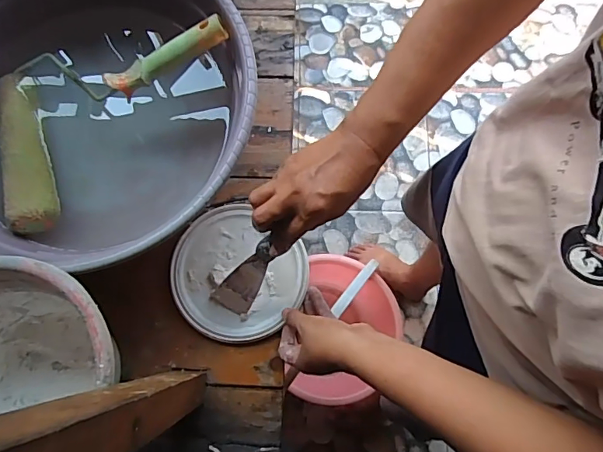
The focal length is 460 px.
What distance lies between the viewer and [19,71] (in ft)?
2.032

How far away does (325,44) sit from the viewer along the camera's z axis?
160.4 cm

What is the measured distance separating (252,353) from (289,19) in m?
0.504

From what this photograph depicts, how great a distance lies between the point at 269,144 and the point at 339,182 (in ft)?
0.770

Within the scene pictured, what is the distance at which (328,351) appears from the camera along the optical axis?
19.13 inches

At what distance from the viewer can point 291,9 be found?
0.715 metres

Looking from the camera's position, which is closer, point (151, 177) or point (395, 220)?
point (151, 177)

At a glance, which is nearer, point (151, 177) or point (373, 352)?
point (373, 352)

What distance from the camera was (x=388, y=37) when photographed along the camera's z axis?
5.323ft

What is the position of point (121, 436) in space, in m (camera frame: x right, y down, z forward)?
(-0.113, 0.132, 0.281)

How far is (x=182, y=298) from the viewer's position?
596 millimetres

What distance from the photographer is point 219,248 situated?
2.012 feet

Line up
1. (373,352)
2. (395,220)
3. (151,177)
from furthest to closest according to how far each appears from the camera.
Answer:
(395,220)
(151,177)
(373,352)

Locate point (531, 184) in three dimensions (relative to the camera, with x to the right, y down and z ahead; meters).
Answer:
(0.160, -0.029, 0.333)

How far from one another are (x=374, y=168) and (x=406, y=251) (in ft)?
3.114

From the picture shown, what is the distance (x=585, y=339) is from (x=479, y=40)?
0.265m

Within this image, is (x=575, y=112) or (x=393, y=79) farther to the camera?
(x=393, y=79)

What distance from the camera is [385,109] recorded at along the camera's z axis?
43.2 cm

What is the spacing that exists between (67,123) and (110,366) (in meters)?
0.354

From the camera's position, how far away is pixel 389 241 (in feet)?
4.496

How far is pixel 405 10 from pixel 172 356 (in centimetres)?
155.0

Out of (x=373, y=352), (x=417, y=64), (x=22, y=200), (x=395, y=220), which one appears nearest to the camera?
(x=417, y=64)

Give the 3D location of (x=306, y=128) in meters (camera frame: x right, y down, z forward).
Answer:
(0.013, -0.310, 1.450)
